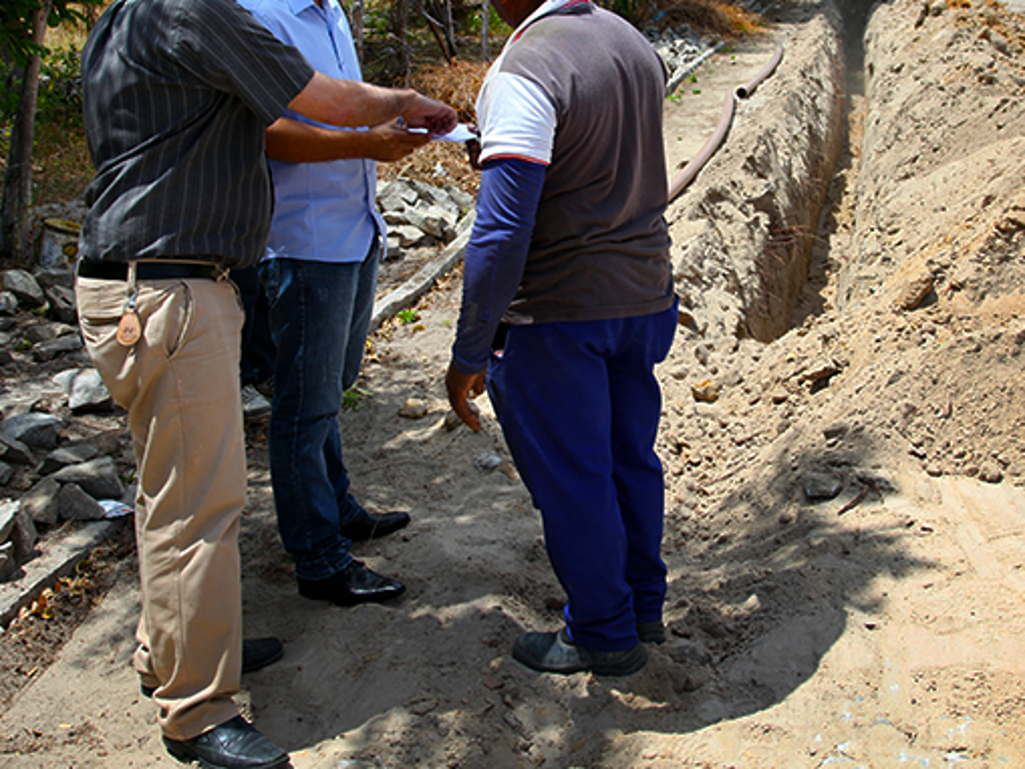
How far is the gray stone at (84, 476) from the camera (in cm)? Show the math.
Edge pixels: (52, 476), (117, 475)
Real span ≈ 22.9 cm
Span in pixels = √((117 − 52)² + (476 − 475)²) = 65 px
Focal length ≈ 1080 px
Depth = focal length × real span / span in pixels = 1080 × 22.9 / 65 = 380.5 cm
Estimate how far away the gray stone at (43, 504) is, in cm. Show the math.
Edge pixels: (46, 477), (45, 525)
Real span ≈ 16.1 cm
Span in pixels = √((46 − 45)² + (525 − 477)²) = 48 px
Depth = focal length × real span / span in pixels = 1080 × 16.1 / 48 = 362.2 cm
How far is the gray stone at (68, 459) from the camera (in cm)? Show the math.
Edge pixels: (38, 468), (97, 447)
Real span ≈ 22.9 cm
Span in pixels = √((97 − 38)² + (468 − 447)²) = 63 px
Depth = focal length × real span / span in pixels = 1080 × 22.9 / 63 = 392.6 cm
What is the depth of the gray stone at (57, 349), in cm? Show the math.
Edge pixels: (33, 354), (81, 338)
Real span ≈ 23.6 cm
Span in pixels = √((81 − 33)² + (354 − 338)²) = 51 px
Depth = focal length × real span / span in pixels = 1080 × 23.6 / 51 = 499.8 cm
